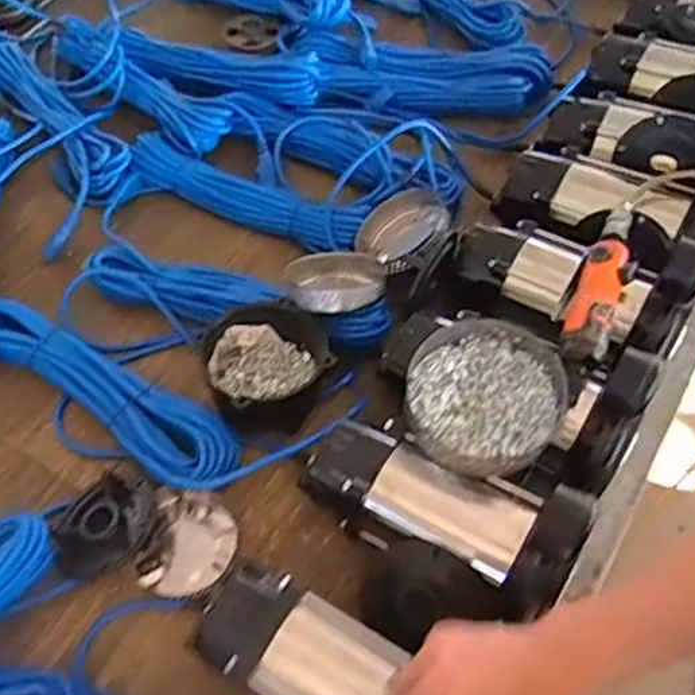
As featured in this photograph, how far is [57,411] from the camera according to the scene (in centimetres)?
80.0

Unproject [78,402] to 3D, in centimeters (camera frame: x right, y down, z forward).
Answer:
(-28.3, 5.7, 78.0)

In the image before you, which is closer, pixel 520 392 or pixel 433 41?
pixel 520 392

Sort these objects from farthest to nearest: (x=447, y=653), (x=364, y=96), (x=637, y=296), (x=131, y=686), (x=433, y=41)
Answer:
1. (x=433, y=41)
2. (x=364, y=96)
3. (x=637, y=296)
4. (x=131, y=686)
5. (x=447, y=653)

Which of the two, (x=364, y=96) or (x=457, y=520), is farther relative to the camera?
(x=364, y=96)

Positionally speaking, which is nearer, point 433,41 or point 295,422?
point 295,422

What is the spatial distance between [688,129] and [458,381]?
1.461 ft

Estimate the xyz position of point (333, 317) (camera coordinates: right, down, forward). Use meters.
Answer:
(-0.015, -0.031, 0.789)

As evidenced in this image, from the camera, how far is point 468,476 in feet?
2.166

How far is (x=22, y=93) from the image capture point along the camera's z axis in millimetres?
1073

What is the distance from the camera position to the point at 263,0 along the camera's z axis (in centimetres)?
117.9

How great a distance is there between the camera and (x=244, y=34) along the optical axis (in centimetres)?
117.2

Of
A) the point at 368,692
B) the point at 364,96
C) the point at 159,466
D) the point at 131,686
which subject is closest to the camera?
the point at 368,692

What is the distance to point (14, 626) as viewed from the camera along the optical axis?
2.120 ft

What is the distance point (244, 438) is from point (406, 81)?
22.73 inches

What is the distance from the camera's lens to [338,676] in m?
0.572

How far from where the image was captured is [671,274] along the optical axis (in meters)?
0.722

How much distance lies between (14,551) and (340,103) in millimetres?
710

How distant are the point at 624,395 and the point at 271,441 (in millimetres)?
340

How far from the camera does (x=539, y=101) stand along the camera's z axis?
3.568 feet

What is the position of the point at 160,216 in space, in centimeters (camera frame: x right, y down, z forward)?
(-24.0, -16.8, 97.8)

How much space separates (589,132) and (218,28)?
596 millimetres

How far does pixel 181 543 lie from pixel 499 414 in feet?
1.063
